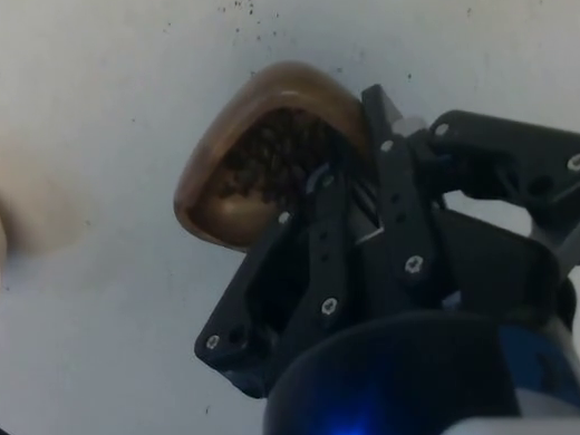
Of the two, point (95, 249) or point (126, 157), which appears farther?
point (95, 249)

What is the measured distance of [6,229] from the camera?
51.1 cm

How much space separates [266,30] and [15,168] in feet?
0.685

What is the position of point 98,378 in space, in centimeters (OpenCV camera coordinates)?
(-17.9, 15.1, 63.4)

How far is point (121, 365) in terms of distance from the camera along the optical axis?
2.023 ft

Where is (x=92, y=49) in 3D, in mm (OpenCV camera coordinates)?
(-118, -100, 406)

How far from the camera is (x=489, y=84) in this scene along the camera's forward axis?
401mm

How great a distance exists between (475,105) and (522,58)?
0.037 meters

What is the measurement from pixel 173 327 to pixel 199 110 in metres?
0.222

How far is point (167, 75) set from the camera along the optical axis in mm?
413

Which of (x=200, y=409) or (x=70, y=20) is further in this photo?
(x=200, y=409)

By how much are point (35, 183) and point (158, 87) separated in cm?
12.9

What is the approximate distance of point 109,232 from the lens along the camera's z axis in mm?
506

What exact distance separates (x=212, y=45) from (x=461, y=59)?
0.143 metres

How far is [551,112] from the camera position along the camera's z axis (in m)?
0.410

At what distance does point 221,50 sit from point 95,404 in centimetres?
41.4

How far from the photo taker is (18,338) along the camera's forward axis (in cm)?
60.1

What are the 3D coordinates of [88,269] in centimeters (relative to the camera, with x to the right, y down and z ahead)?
(-15.9, 4.1, 53.5)

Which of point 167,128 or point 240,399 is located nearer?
point 167,128

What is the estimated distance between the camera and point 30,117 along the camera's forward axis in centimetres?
44.2

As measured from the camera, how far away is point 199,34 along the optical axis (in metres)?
0.393

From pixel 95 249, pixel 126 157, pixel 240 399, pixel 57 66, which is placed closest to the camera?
pixel 57 66

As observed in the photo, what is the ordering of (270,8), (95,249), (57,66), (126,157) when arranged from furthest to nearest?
(95,249) → (126,157) → (57,66) → (270,8)
